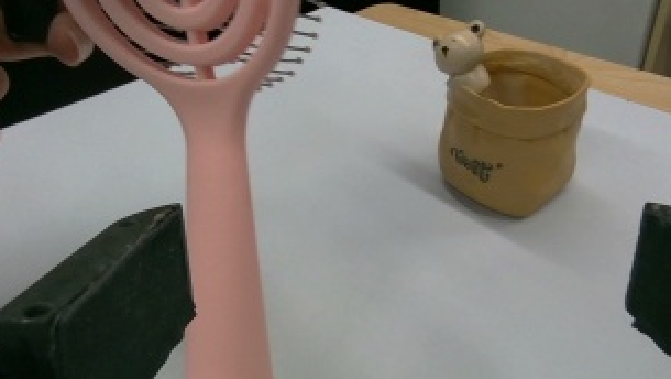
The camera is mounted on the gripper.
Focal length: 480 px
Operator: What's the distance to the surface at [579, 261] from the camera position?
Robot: Approximately 0.253 meters.
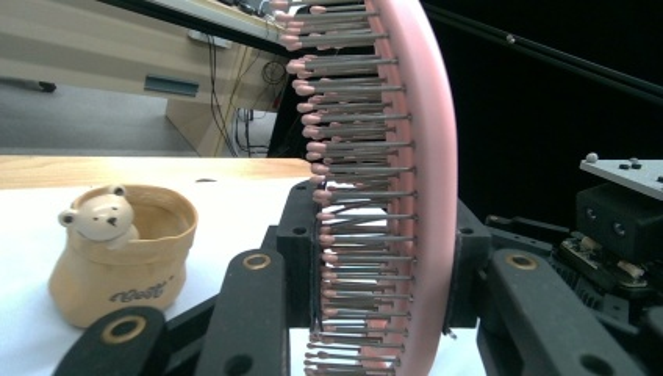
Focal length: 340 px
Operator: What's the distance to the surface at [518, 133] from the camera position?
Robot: Approximately 1.031 meters.
